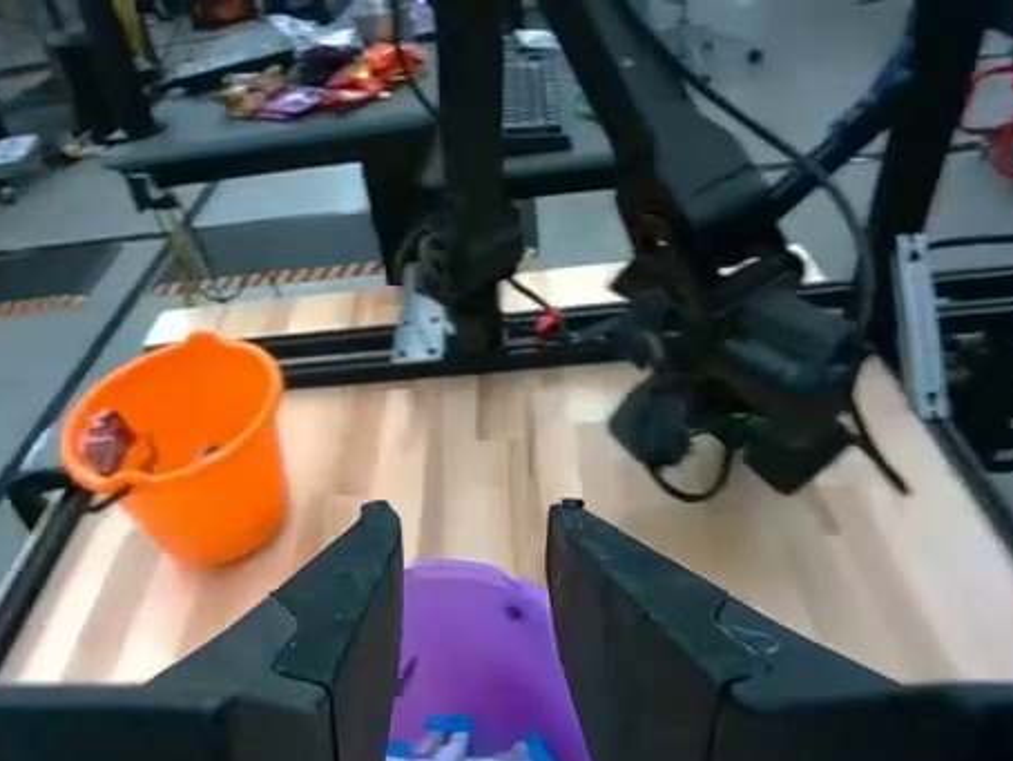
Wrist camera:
<question>closer to camera: the orange round plastic bucket at (193, 393) or the purple bucket at (480, 668)?</question>
<answer>the purple bucket</answer>
<question>Does the orange round plastic bucket at (193, 393) measure less than 30 cm from side to side? (yes/no)</question>
<answer>yes</answer>
